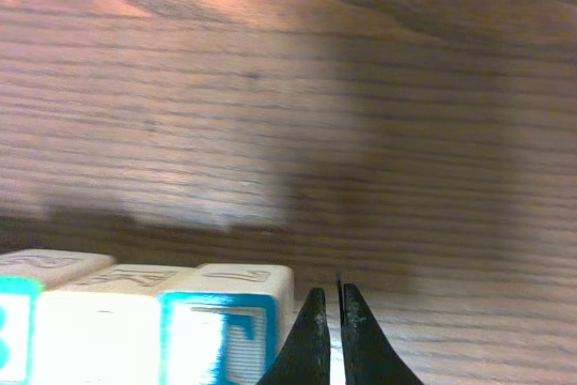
Should the end effector go left or right so it's aligned with the block at <228, 306>? Left.
